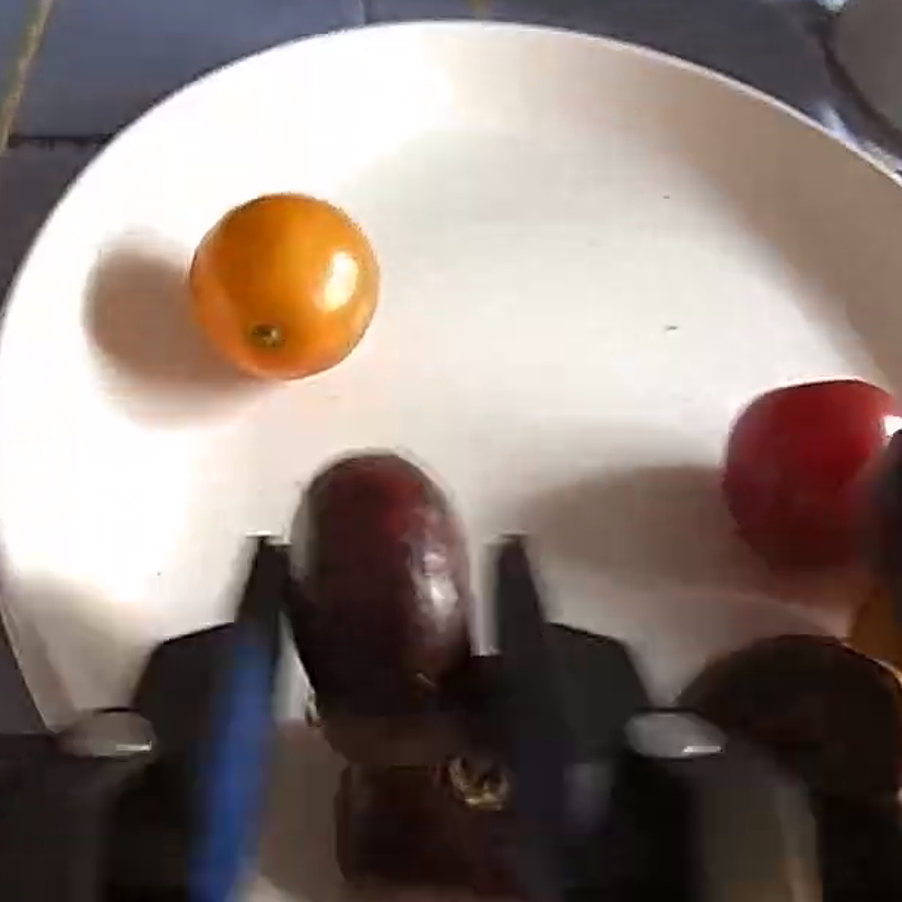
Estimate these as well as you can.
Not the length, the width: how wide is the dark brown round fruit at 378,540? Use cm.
2.1cm
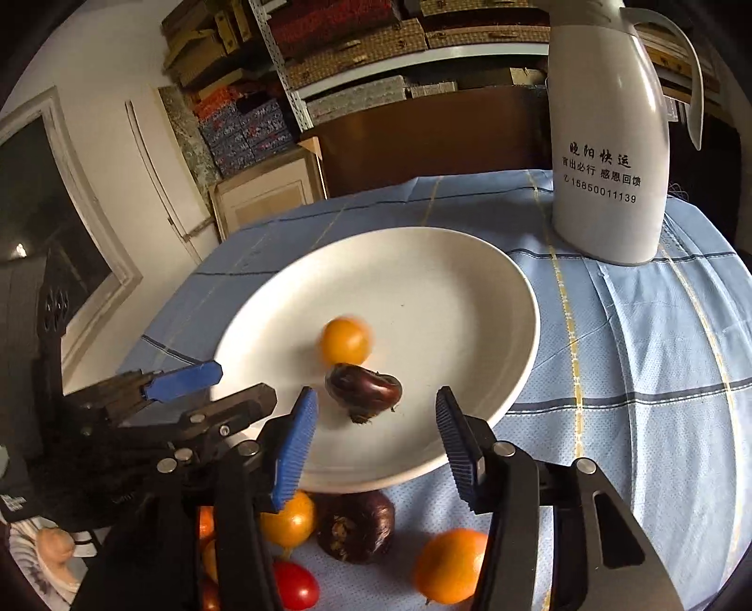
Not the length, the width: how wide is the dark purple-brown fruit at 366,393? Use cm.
4.2cm
